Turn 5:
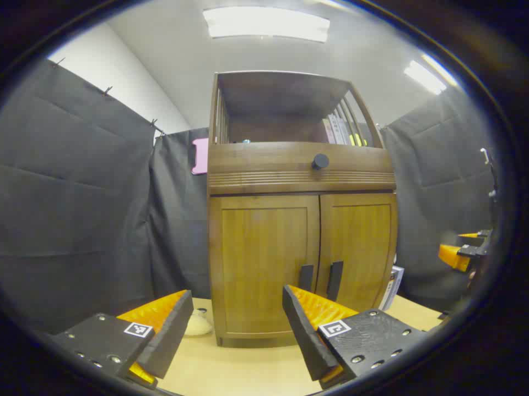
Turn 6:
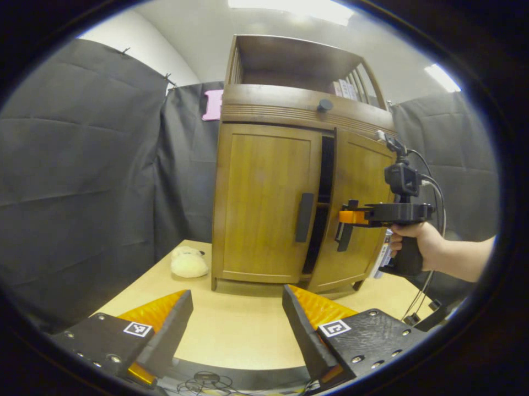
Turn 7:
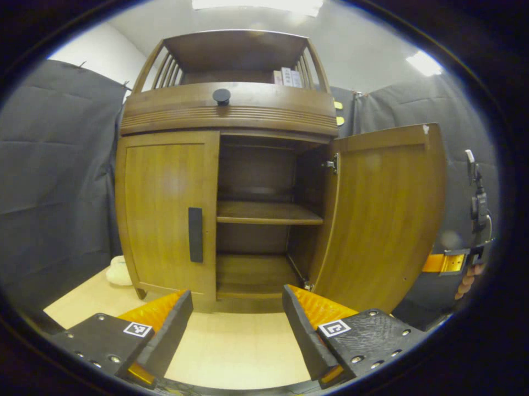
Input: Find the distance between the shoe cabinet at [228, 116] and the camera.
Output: 379 mm
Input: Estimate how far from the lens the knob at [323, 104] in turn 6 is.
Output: 429 mm
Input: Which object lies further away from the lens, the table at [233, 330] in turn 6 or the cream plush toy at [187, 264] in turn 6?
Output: The cream plush toy
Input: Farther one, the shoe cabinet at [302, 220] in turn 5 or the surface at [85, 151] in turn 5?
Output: The surface at [85, 151] in turn 5
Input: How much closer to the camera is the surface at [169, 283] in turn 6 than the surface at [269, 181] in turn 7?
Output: 259 mm
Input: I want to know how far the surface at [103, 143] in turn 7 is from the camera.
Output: 849 mm
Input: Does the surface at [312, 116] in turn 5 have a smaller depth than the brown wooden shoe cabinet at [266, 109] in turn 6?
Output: No
